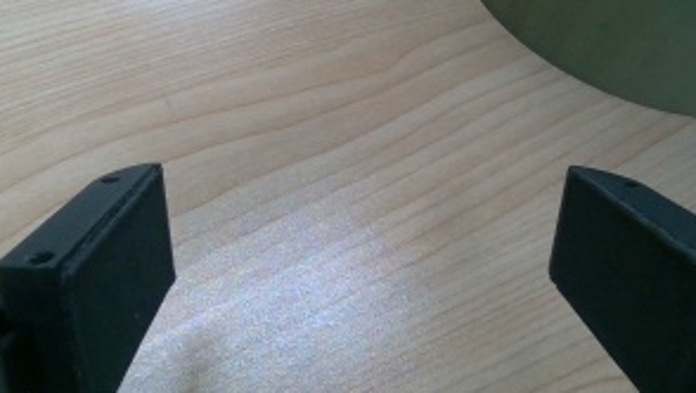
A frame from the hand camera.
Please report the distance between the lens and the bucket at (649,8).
The camera is 16.6 centimetres from the bucket at (649,8).
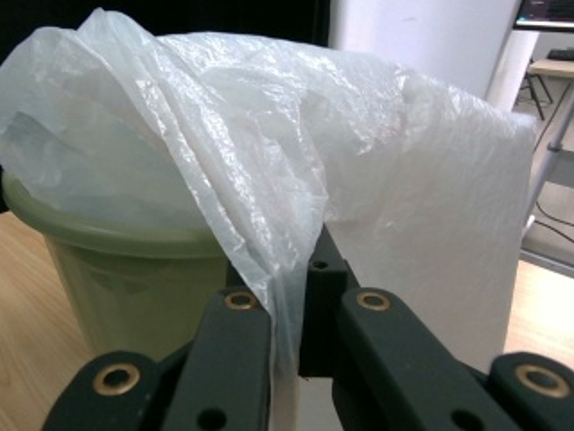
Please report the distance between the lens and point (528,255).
The camera is 166.0 centimetres from point (528,255).
